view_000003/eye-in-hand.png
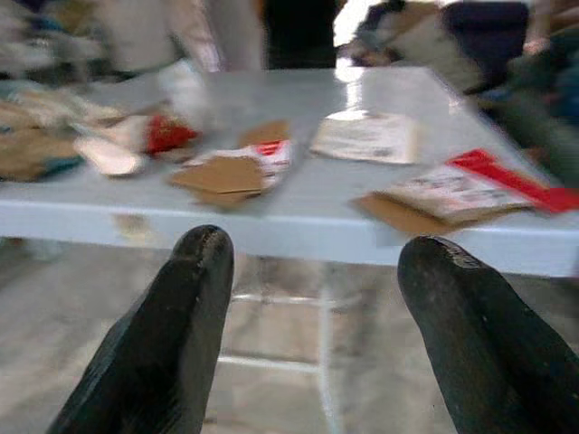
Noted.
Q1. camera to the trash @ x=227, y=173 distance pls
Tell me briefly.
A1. 357 mm.

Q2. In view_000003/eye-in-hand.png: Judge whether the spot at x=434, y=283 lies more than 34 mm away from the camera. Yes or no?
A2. yes

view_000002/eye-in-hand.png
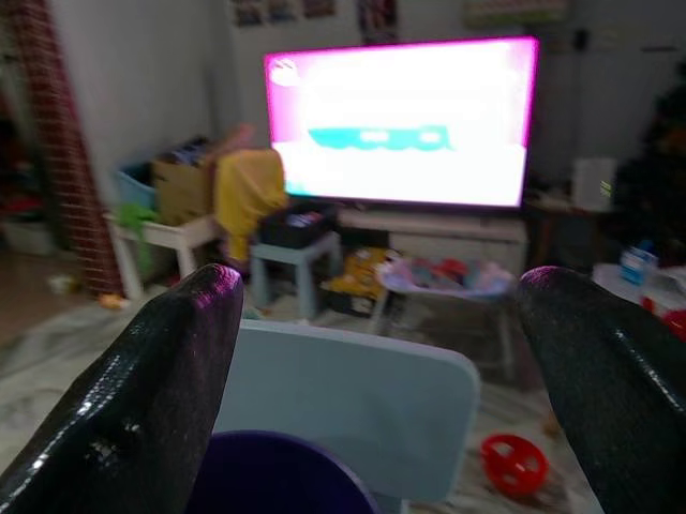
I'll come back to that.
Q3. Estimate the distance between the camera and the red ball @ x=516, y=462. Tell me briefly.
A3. About 1010 mm.

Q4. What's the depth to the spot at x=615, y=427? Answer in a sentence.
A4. That's 69 mm.

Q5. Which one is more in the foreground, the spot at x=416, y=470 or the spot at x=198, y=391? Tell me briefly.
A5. The spot at x=198, y=391, it seems.

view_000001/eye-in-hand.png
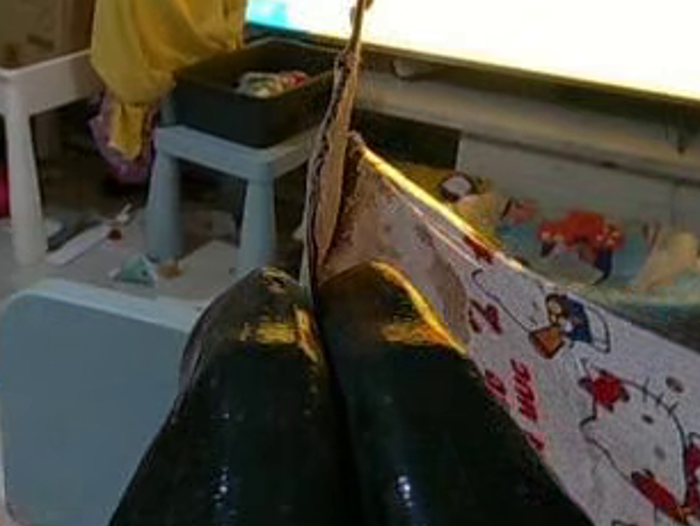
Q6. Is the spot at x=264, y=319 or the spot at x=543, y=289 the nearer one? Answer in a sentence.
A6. It looks like the spot at x=264, y=319 is nearer.

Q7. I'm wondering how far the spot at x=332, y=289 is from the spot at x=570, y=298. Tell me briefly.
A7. About 101 mm.

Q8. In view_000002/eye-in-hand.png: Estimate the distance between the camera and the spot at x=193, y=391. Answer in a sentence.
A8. It's roughly 71 mm from the lens.

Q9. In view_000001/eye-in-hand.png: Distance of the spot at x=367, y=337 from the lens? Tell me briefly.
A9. Close to 78 mm.

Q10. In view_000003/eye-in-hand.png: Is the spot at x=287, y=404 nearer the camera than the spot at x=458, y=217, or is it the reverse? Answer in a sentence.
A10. The closer one is the spot at x=458, y=217.

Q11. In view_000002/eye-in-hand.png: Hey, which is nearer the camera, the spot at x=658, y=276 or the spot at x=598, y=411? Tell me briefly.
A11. Looks like the spot at x=598, y=411.

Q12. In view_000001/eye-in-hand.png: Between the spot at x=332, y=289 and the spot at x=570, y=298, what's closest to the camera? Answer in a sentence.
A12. The closer one is the spot at x=332, y=289.

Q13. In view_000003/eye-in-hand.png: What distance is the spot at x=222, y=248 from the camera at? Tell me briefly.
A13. Estimated at 93 mm.

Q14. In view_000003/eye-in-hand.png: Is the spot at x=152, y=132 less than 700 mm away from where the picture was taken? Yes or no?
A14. yes

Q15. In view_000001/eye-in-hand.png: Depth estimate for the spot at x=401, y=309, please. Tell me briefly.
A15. Maybe 83 mm.

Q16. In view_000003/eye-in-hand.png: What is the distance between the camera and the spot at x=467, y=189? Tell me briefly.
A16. About 321 mm from the camera.

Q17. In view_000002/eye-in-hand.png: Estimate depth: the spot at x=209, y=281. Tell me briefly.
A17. About 86 mm.

